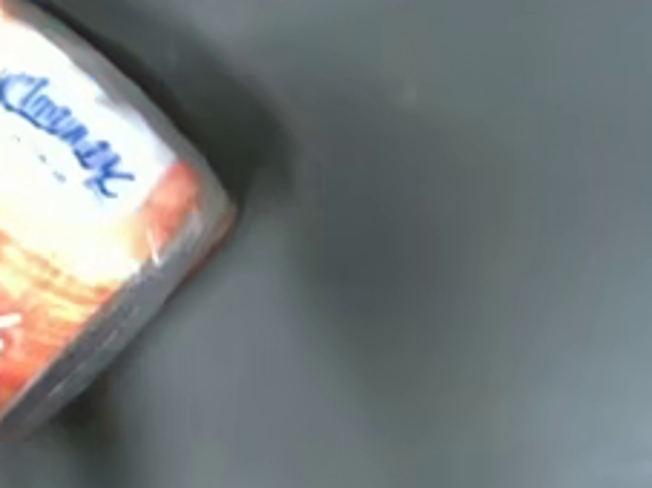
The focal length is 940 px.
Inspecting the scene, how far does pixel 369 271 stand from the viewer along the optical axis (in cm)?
17.1

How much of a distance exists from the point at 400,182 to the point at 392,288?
1.9 centimetres

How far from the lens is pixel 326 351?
171 millimetres

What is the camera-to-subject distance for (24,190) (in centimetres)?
14.5

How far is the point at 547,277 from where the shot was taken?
17.0 cm

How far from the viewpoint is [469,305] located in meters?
0.170

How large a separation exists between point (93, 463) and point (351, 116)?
3.18 inches

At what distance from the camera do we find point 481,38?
0.171m

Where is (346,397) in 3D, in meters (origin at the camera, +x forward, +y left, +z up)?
(0.171, -0.003, -0.027)

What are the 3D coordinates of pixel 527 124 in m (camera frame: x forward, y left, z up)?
(0.170, -0.034, 0.021)

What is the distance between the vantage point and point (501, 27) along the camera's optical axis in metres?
0.171

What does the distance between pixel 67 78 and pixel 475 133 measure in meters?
0.072

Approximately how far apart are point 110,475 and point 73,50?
79 mm

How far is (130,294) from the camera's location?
15.1cm

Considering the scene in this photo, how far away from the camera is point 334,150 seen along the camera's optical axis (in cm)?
17.1

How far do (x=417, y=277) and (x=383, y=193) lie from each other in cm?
1.6

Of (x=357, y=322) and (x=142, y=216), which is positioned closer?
(x=142, y=216)

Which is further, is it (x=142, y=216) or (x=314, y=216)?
(x=314, y=216)

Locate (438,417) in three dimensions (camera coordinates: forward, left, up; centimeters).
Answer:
(17.0, -1.9, -3.0)

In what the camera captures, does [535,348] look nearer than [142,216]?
No

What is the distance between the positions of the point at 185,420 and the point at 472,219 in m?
0.063
